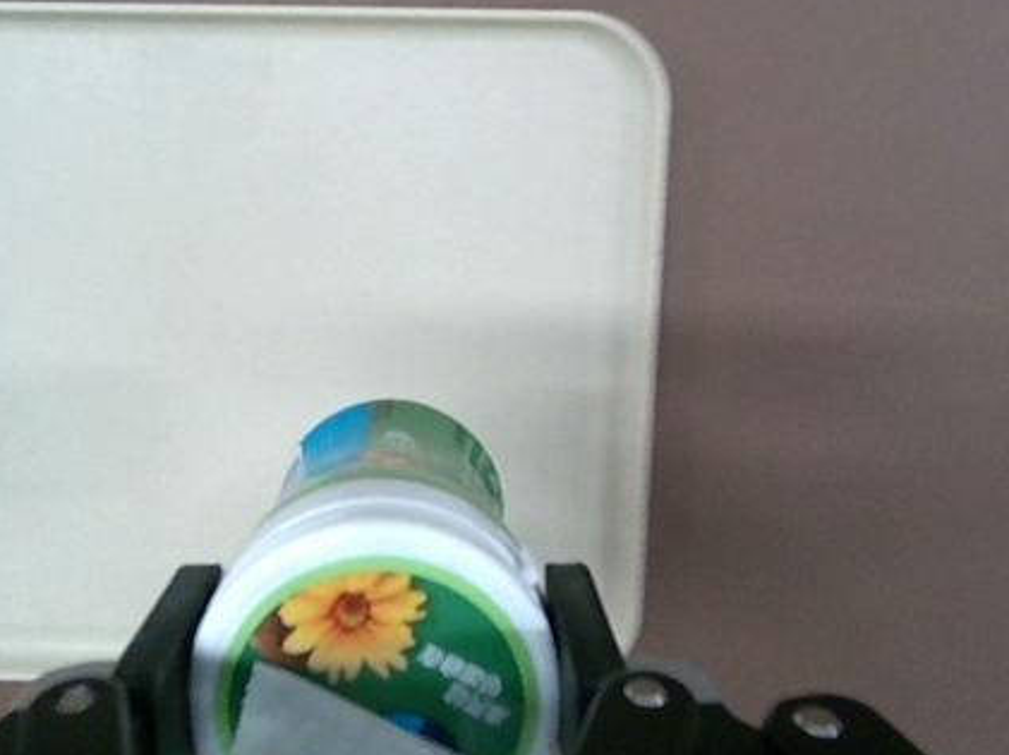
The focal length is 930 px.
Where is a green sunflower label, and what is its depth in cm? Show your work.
Position in the image: (377, 684)
Endpoints: (219, 707), (533, 707)
Span in the image = 533 − 219 = 314 px
Physical span ≈ 4.4 cm
Distance from the camera = focal length × physical span / span in the image = 930 × 4.4 / 314 = 13.0 cm
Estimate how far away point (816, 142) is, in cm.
35.0
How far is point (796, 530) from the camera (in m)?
0.38
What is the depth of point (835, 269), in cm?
35.7
